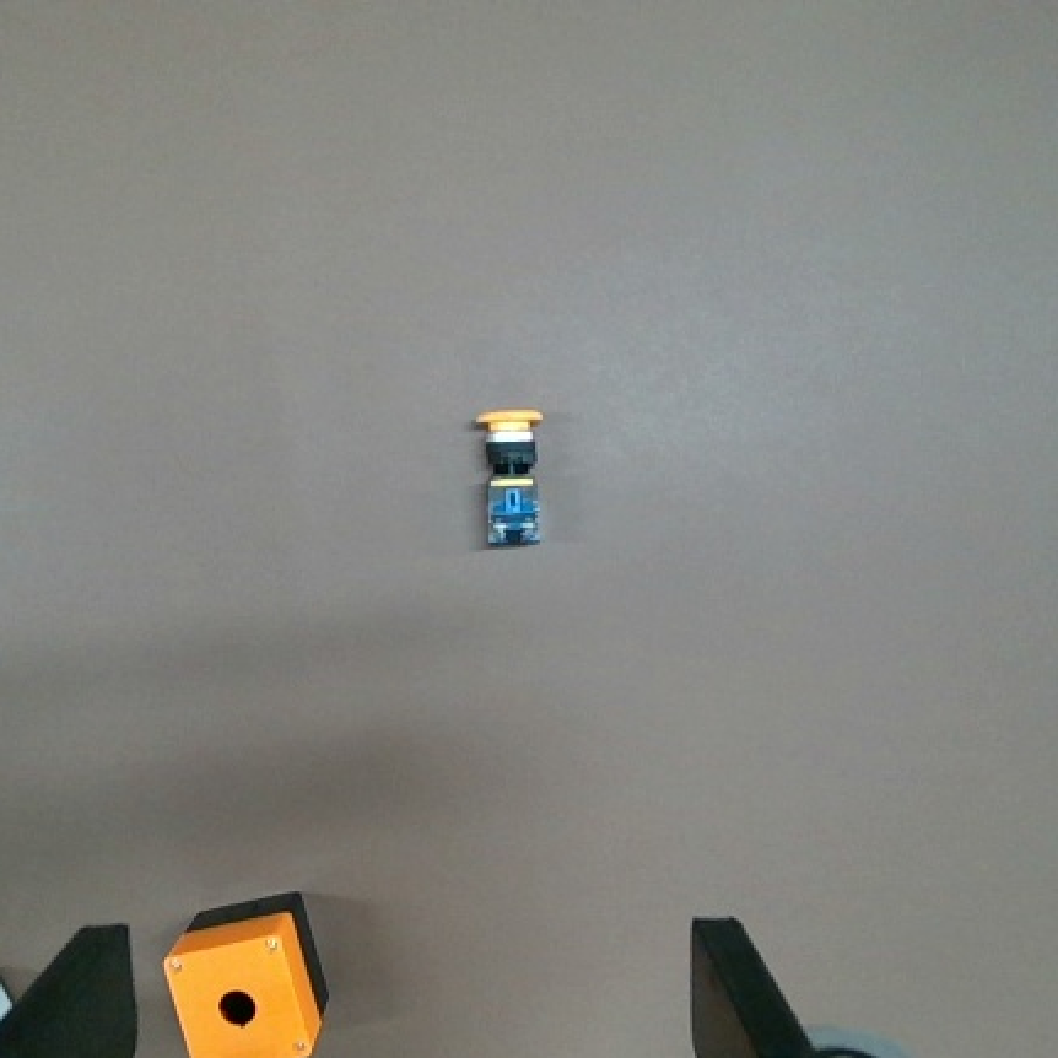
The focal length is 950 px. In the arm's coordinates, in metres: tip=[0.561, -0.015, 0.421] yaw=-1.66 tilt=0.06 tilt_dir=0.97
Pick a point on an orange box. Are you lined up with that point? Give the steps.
Orange box: at (249, 988)
Spot straight below the gripper: (483, 627)
Error right in the image: about -0.138 m
Error up in the image: about -0.203 m
Image right, in the arm's axes = (cos(yaw), sin(yaw)) = (cos(-1.66), sin(-1.66)) = (-0.089, -0.996)
Image up, in the arm's axes = (-sin(yaw), cos(yaw)) = (0.996, -0.089)
Move = error right * image right + error up * image up = -0.138 * (-0.089, -0.996) + (-0.203) * (0.996, -0.089) = (-0.190, 0.156) m
Goal = tip + move = (0.561, -0.015) + (-0.190, 0.156) = (0.371, 0.141) m
Length of the move = sqrt((-0.190)^2 + 0.156^2) = 0.246 m
Lined up (within 0.02 m)? 0.246 >= 0.02, so no
